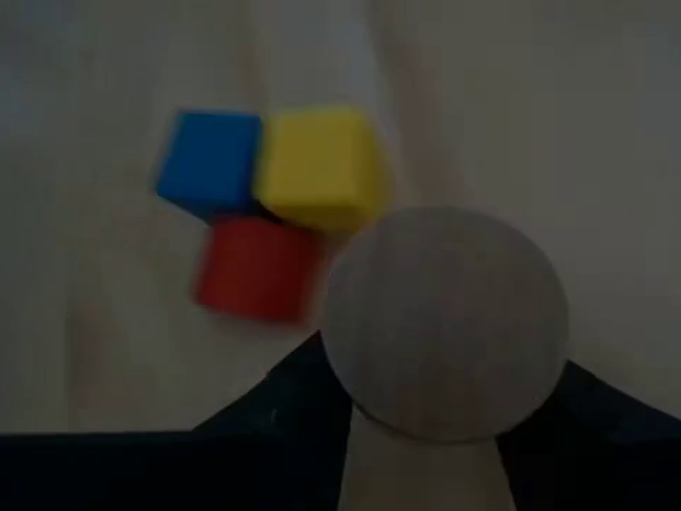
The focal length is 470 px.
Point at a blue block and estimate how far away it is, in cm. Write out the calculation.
Location: (210, 161)
Endpoints: (204, 219), (214, 113)
Span in the image = sqrt((214 - 204)^2 + (219 - 113)^2) = 106 px
Physical span ≈ 3.4 cm
Depth = focal length * physical span / span in the image = 470 * 3.4 / 106 = 15.1 cm
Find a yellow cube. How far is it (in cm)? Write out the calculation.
Location: (321, 182)
Endpoints: (321, 107), (321, 229)
Span in the image = 229 - 107 = 122 px
Physical span ≈ 3.7 cm
Depth = focal length * physical span / span in the image = 470 * 3.7 / 122 = 14.3 cm
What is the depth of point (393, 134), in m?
0.166
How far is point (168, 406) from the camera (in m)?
0.158
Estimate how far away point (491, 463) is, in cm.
13.1
